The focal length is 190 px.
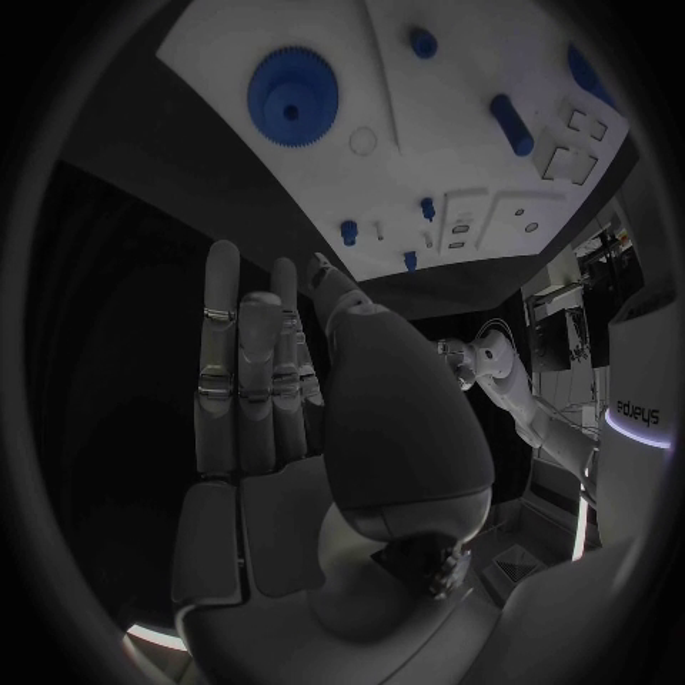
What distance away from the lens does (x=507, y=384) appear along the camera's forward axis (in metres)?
0.349

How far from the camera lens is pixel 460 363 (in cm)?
38.4

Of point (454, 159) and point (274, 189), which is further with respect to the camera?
point (274, 189)

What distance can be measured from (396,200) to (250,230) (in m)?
0.183

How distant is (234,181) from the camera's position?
0.150 metres

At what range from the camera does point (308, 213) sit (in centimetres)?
20.3

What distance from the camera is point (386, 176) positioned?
15.8cm

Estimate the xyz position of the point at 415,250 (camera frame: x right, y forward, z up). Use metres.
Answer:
(0.127, 0.283, 0.119)

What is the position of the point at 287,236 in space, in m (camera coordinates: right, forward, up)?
(-0.068, 0.243, 0.116)

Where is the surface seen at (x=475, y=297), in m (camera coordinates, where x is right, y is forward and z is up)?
(0.422, 0.490, 0.109)

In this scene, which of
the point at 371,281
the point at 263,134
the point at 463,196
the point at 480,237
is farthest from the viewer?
the point at 371,281

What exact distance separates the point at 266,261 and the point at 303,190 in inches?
5.95

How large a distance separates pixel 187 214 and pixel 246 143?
0.381 feet

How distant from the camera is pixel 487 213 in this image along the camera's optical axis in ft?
0.598

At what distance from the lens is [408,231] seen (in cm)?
24.0

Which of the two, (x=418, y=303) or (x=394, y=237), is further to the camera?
(x=418, y=303)

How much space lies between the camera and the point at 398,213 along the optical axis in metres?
0.207

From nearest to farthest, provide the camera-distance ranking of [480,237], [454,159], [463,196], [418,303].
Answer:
[454,159] → [463,196] → [480,237] → [418,303]

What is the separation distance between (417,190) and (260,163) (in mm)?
160

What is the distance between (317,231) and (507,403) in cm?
52.7

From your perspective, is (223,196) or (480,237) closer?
(223,196)

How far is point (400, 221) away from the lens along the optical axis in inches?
8.73

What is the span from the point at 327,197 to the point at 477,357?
1.354 ft
